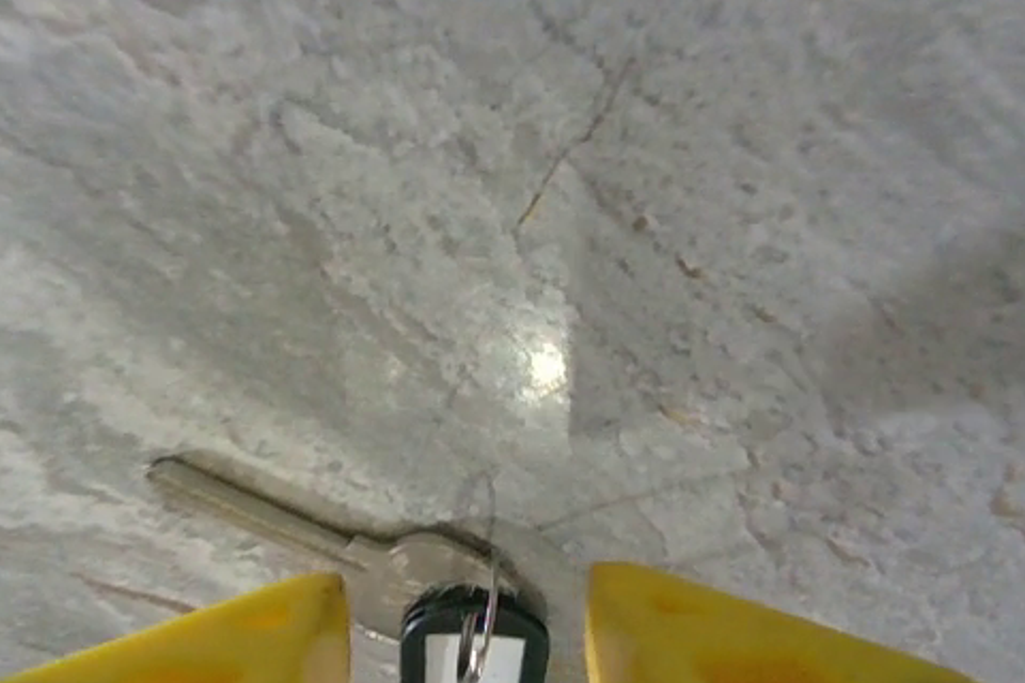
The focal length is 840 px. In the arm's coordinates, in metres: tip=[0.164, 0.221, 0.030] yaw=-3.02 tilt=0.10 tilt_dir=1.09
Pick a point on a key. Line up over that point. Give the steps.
Key: pixel (293, 519)
Spot straight below the gripper: (475, 493)
Gap right in the picture ~ -0.025 m
Gap up in the picture ~ -0.004 m
Picture right, in the arm's axes = (cos(yaw), sin(yaw)) = (cos(-3.02), sin(-3.02)) = (-0.993, -0.121)
Picture up, in the arm's axes = (-sin(yaw), cos(yaw)) = (0.121, -0.993)
Move = gap right * picture right + gap up * picture up = -0.025 * (-0.993, -0.121) + (-0.004) * (0.121, -0.993) = (0.024, 0.007) m
Goal = tip + move = (0.164, 0.221) + (0.024, 0.007) = (0.188, 0.228) m
Length of the move = sqrt(0.024**2 + 0.007**2) = 0.025 m
Lined up to begin with (within 0.02 m)? 0.025 >= 0.02, so no
